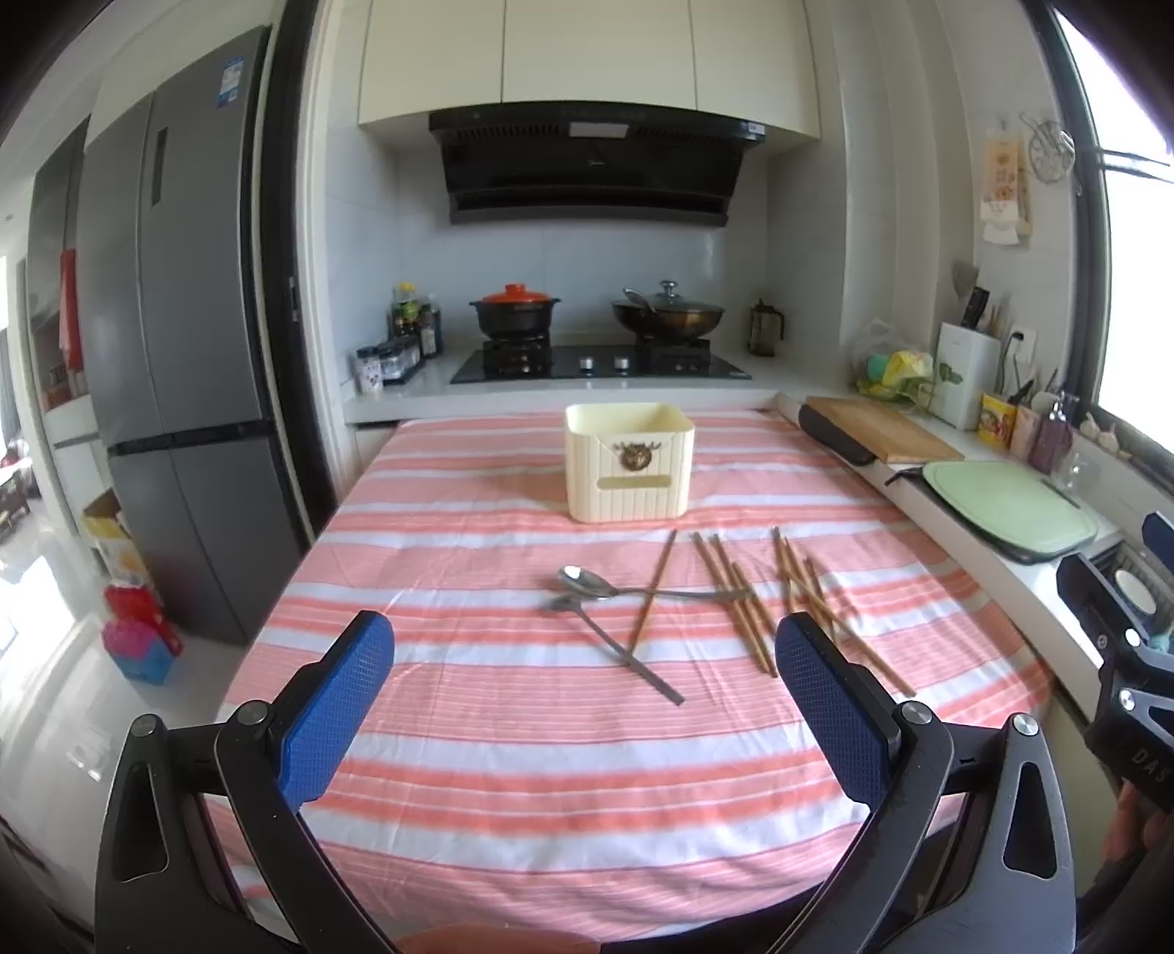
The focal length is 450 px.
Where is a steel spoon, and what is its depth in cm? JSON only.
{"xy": [564, 604], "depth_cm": 45.8}
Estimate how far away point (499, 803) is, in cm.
25.7
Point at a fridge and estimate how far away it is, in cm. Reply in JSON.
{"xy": [213, 465], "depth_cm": 90.4}
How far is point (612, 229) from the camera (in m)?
1.32
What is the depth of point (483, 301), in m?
1.11
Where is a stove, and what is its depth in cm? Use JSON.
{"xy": [523, 359], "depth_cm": 116.7}
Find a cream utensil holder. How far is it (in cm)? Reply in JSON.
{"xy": [629, 455], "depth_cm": 55.5}
